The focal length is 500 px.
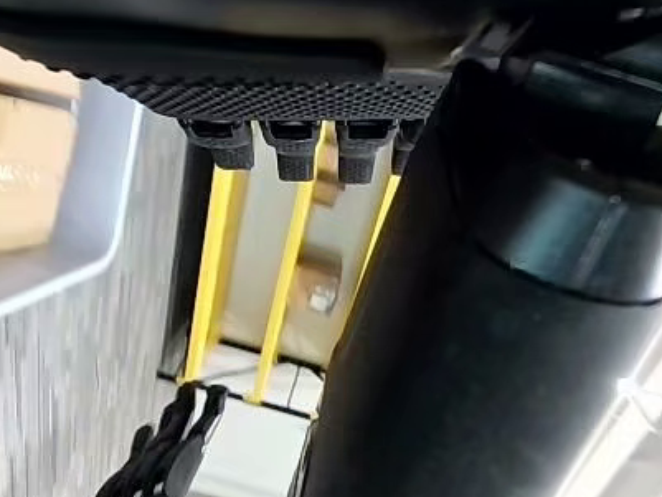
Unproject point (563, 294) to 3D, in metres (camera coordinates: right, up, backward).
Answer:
(0.026, -0.005, -0.057)

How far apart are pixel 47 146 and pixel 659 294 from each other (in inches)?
27.41

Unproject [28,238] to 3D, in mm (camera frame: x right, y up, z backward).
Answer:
(-385, 13, -643)

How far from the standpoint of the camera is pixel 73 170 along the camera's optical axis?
69.1cm

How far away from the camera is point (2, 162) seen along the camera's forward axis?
1.834ft

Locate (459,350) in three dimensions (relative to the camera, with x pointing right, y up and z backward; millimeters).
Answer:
(16, -13, -63)

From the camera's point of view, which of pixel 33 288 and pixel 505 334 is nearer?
pixel 505 334

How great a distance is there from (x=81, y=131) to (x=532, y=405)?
2.429ft

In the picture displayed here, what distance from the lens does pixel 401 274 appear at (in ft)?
0.21

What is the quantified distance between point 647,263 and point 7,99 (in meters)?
0.63

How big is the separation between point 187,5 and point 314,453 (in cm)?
7.1

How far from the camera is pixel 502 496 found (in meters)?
0.07

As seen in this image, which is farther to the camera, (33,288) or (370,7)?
(33,288)

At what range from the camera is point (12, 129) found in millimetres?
556

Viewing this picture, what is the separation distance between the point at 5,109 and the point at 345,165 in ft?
1.74

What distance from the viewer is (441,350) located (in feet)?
0.21

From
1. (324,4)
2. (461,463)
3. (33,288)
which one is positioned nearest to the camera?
(324,4)

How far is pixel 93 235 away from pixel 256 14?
0.74 m

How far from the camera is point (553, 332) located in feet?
0.19

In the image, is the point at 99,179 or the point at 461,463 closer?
the point at 461,463

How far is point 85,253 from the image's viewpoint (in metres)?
0.71

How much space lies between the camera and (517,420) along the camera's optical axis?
65mm

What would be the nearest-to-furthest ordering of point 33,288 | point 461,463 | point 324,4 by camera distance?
point 324,4 < point 461,463 < point 33,288
